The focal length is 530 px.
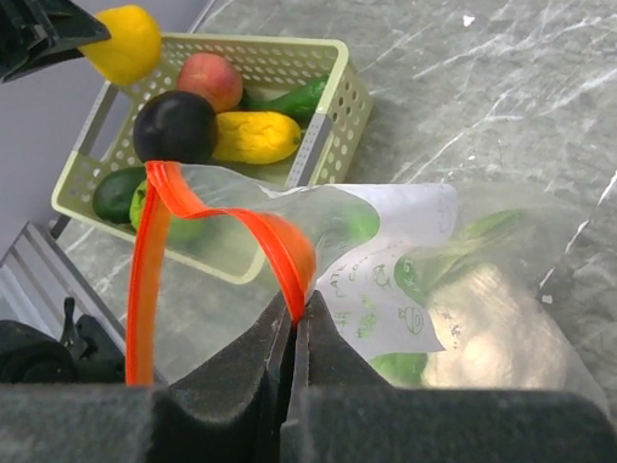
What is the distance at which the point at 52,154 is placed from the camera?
684 millimetres

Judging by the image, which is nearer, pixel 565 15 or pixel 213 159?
pixel 565 15

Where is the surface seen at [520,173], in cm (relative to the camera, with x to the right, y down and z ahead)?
(16.3, -4.4, 40.1)

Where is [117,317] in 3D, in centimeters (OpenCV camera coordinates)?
(-20.6, 9.3, 57.3)

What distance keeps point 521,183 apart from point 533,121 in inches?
2.07

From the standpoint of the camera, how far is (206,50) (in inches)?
20.83

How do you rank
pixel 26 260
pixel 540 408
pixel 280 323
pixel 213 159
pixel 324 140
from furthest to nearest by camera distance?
pixel 26 260, pixel 213 159, pixel 324 140, pixel 280 323, pixel 540 408

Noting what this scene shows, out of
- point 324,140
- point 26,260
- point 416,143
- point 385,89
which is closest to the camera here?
point 324,140

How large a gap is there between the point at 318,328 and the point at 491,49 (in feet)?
1.353

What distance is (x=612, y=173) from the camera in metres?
0.369

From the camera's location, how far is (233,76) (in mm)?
513

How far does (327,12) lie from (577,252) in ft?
1.164

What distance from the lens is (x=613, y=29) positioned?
40.0 centimetres

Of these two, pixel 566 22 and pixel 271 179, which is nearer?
pixel 566 22

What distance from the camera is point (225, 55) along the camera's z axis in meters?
0.521

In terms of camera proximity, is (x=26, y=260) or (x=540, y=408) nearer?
(x=540, y=408)

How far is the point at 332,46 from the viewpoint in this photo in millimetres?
421

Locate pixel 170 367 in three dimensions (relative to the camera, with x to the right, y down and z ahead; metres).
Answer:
(-0.132, 0.131, 0.511)

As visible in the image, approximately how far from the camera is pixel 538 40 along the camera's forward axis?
1.405ft

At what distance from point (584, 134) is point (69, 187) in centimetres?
48.8

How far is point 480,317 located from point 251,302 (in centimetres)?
22.7

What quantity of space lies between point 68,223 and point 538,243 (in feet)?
1.799

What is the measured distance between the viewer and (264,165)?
0.515 m
